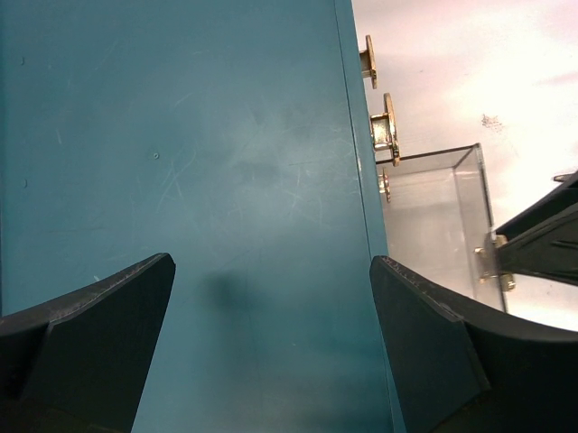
Question: what is distance between the spot at x=542, y=315 and the spot at x=555, y=207
(A) 0.270 m (B) 0.157 m
Answer: (B) 0.157 m

Question: Looking at this photo, would you say the spot at x=542, y=315 is nearer to the camera than the spot at x=555, y=207?
(A) No (B) Yes
Answer: (A) No

Question: What's the distance between the spot at x=254, y=322 and the spot at x=280, y=69?
(A) 0.126 m (B) 0.204 m
Answer: (A) 0.126 m

Question: Tell me the depth offset from the spot at x=115, y=227 to the spot at x=489, y=119.
(A) 0.249 m (B) 0.163 m
Answer: (B) 0.163 m

Question: Estimate how far from the lens the spot at x=254, y=322 is.
(A) 0.169 m (B) 0.328 m (C) 0.637 m (D) 1.237 m
Answer: (A) 0.169 m

